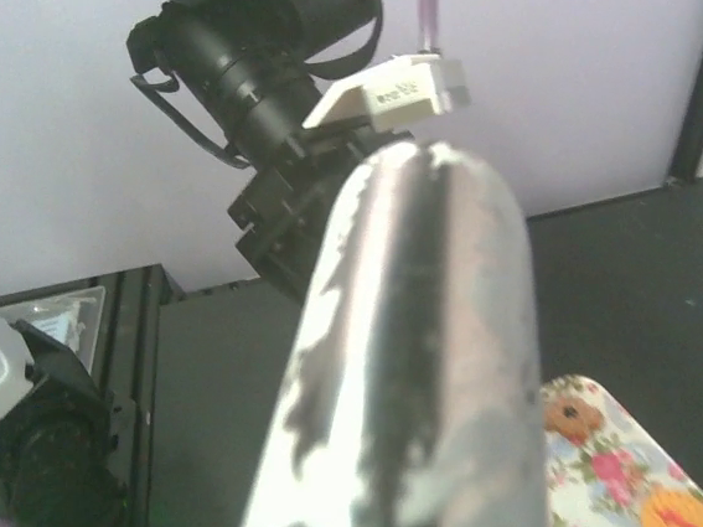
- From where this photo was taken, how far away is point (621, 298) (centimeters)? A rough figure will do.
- About 52 centimeters.
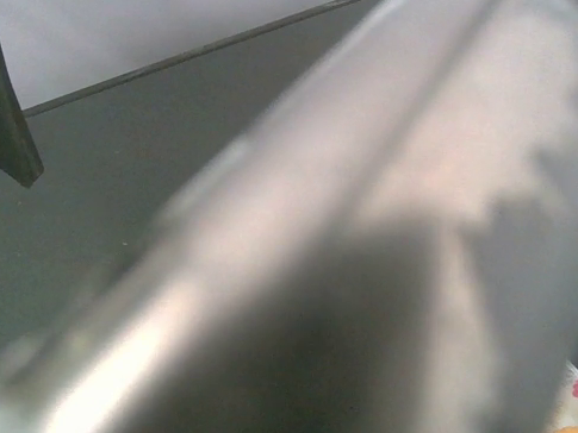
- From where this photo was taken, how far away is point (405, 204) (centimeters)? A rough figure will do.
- About 32 centimeters.
